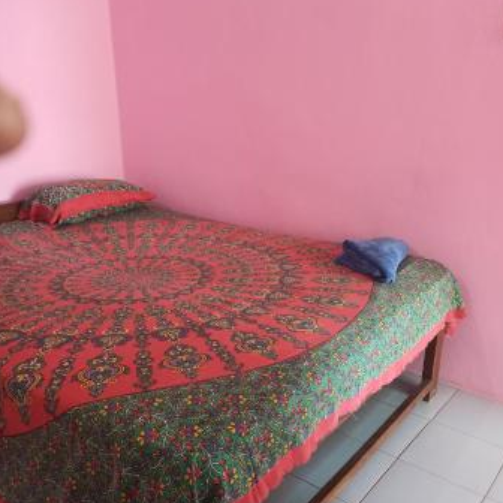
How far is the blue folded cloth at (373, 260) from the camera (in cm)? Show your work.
Endpoints: (336, 258), (408, 258)
Real span: about 28.3 cm
Span in pixels = 408 - 336 = 72 px
Focal length: about 540 px
Depth = focal length * real span / span in pixels = 540 * 28.3 / 72 = 212.2 cm
